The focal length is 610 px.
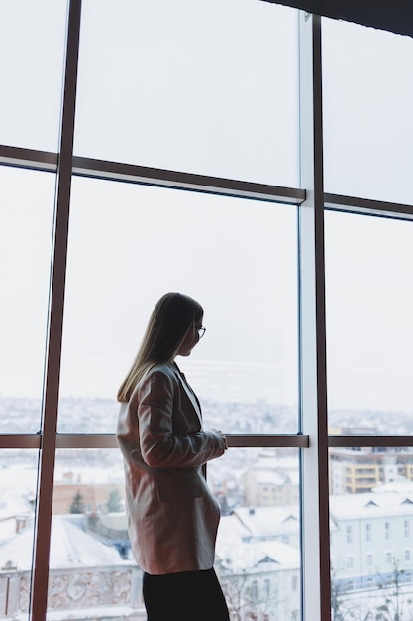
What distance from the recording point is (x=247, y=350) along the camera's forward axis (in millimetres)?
2516

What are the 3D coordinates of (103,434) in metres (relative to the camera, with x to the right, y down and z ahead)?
(-0.38, 0.45, 2.24)

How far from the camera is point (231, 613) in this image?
237 cm

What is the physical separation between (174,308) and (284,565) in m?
1.23

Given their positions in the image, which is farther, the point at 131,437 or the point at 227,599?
the point at 227,599

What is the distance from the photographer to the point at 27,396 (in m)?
2.18

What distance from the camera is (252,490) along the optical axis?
2434mm

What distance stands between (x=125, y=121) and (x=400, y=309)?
1.49 m

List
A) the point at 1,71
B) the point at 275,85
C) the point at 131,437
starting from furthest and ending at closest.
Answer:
the point at 275,85 > the point at 1,71 > the point at 131,437

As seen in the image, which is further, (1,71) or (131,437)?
(1,71)

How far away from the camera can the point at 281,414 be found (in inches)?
100

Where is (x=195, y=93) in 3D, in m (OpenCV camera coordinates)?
(-0.05, -0.92, 2.60)

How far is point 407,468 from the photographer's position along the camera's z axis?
2.76m

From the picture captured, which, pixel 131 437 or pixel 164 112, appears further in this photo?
pixel 164 112

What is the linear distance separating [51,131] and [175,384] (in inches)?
45.2

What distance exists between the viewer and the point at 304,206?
2.70m

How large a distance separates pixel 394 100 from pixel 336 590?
88.8 inches

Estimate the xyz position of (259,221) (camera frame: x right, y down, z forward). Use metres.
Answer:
(0.23, -0.38, 2.63)

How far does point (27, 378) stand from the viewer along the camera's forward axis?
86.4 inches

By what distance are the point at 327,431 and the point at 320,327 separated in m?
0.42

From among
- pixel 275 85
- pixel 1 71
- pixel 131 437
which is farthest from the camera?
pixel 275 85

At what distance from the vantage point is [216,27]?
8.83 ft

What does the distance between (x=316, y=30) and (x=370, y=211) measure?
33.7 inches
